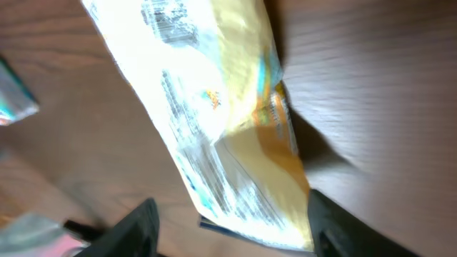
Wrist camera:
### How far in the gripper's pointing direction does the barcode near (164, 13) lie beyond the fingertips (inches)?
1.7 in

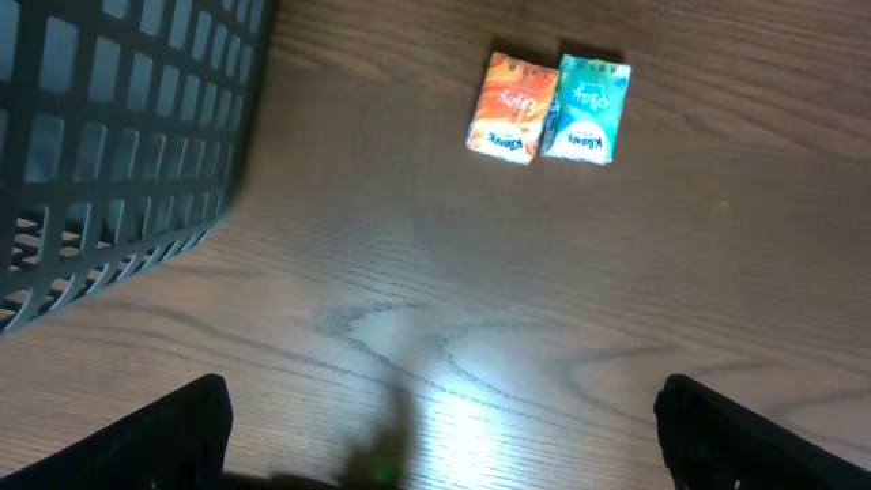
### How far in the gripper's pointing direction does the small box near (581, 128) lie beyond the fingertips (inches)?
10.3 in

